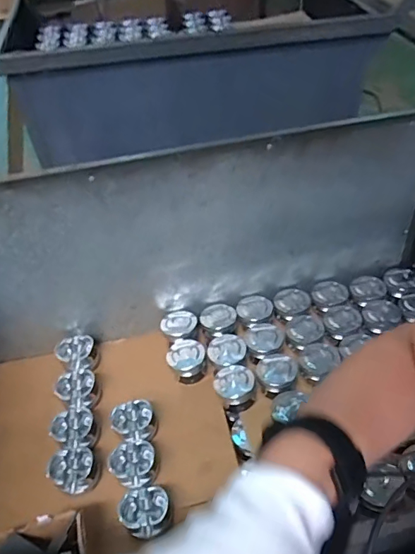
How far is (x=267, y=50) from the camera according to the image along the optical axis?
1.49 m

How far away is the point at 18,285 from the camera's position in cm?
97.2

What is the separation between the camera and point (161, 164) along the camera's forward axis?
0.88m

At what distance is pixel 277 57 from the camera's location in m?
1.51

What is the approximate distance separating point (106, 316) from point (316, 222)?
1.678 ft

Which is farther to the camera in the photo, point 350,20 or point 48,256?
point 350,20

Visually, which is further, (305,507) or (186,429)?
(186,429)

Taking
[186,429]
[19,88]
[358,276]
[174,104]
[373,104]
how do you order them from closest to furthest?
[186,429] → [358,276] → [19,88] → [174,104] → [373,104]

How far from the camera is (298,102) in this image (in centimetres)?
173.2

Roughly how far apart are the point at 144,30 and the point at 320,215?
1211mm

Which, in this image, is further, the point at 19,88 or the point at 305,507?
the point at 19,88

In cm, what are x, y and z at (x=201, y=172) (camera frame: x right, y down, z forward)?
(-0.8, -17.5, 90.4)

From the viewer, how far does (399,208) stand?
105.0 centimetres

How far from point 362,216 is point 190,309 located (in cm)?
43.7

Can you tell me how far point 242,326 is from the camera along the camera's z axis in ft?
3.47

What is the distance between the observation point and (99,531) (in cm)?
74.8

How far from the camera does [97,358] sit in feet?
3.41

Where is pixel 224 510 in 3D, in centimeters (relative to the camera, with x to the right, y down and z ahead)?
(0.7, 10.7, 19.1)

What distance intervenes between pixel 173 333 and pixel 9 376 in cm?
38.4

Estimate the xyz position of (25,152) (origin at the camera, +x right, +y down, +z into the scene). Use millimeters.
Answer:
(-538, -338, 1529)

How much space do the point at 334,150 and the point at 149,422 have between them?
2.075ft

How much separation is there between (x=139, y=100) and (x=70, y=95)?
0.670 ft

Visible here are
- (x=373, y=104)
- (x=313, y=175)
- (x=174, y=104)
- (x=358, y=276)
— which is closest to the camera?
(x=313, y=175)
